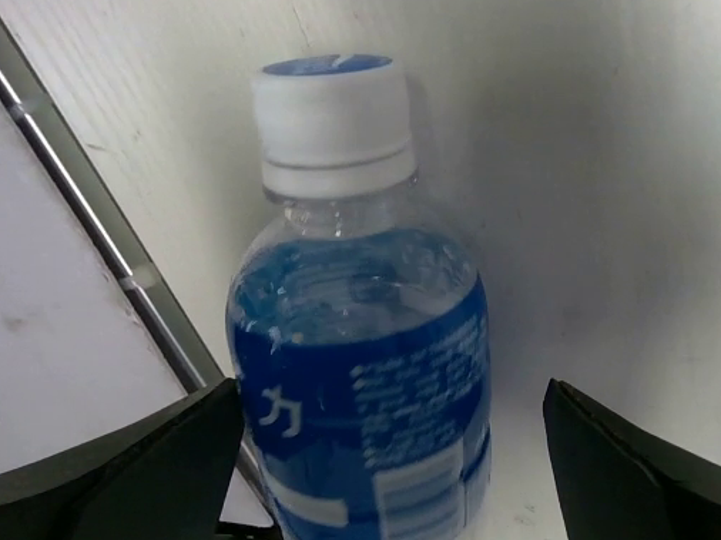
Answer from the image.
> How far sideways must you move the gripper to be aligned with the blue label @ (371, 435)? (in meters) Reply in plain English.
The lateral move that lines the hand up with the blue label @ (371, 435) is 0.003 m to the left.
> State the distance between the gripper fingertips and the blue-labelled bottle. (in meters) Reply in plain English.
From the end effector fingertips to the blue-labelled bottle it is 0.046 m.
